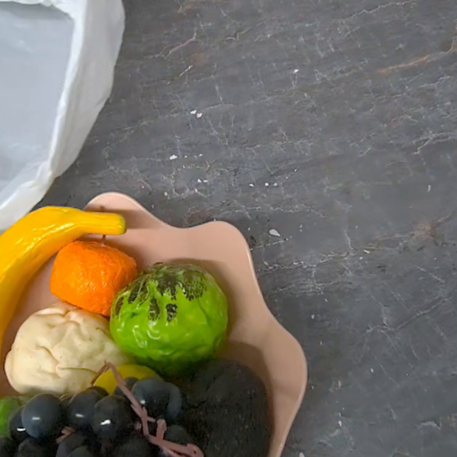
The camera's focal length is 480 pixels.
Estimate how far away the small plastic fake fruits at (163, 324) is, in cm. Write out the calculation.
Actual size ≈ 6.6 cm
Edge pixels: (128, 354), (217, 281)
Size in pixels = sqrt((217 - 128)^2 + (354 - 281)^2) = 115 px
Depth = focal length * actual size / size in pixels = 480 * 6.6 / 115 = 27.5 cm
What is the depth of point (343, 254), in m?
0.380
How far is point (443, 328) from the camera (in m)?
0.344
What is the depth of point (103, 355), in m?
0.305
